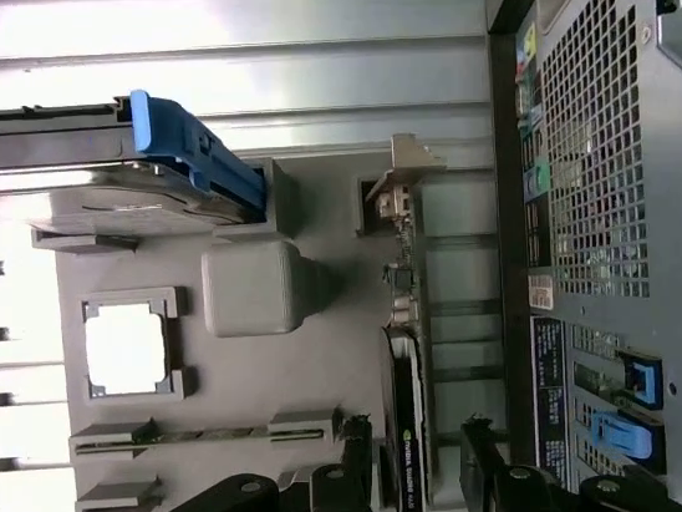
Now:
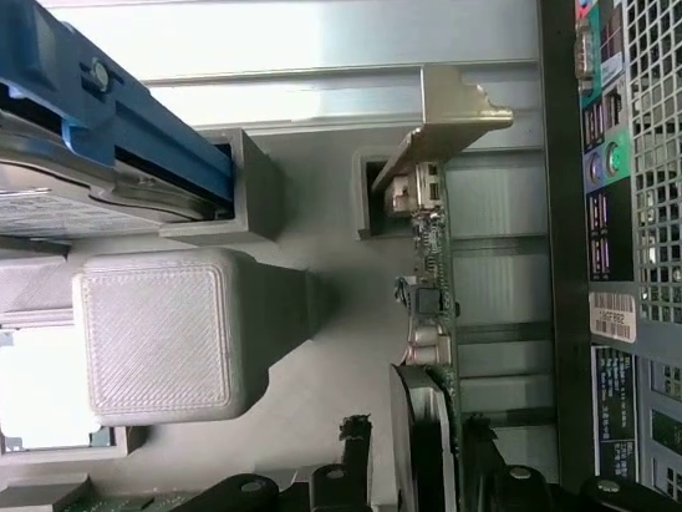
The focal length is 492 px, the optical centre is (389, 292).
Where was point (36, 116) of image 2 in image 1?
[180, 168]
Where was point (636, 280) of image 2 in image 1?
[553, 265]
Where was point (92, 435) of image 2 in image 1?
[157, 384]
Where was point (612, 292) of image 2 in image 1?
[540, 274]
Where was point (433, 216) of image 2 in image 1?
[406, 220]
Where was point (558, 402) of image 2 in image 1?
[506, 359]
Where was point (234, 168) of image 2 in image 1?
[266, 186]
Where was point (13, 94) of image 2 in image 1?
[177, 160]
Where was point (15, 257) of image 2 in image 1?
[98, 251]
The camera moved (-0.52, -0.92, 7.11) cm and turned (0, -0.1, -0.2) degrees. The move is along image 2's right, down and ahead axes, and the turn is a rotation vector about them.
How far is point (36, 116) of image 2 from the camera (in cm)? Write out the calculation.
Same point in image 1: (180, 168)
Lens distortion: small
Without the rotation = (180, 168) rotated by (0, 0.1, 0.2) degrees = (181, 167)
Shift in x = 181 − 36 = 145 px
Pixels from centre = 181 − 389 = -208 px
Depth = (focal length × move right − pixels from centre × move ahead) ÷ shift = (492 × (-0.52) − (-208) × 7.11) ÷ 145 = (-255.84 − (-1478.88)) ÷ 145 = 1223.04 ÷ 145 = 8.4 cm
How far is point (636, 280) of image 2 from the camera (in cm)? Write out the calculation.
Same point in image 1: (553, 265)
Lens distortion: small
Without the rotation = (553, 265) rotated by (0, 0.1, 0.2) degrees = (554, 266)
Shift in x = 554 − 636 = -82 px
Pixels from centre = 554 − 389 = 165 px
Depth = (focal length × move right − pixels from centre × move ahead) ÷ shift = (492 × (-0.52) − 165 × 7.11) ÷ (-82) = (-255.84 − 1173.15) ÷ (-82) = -1428.99 ÷ (-82) = 17.4 cm
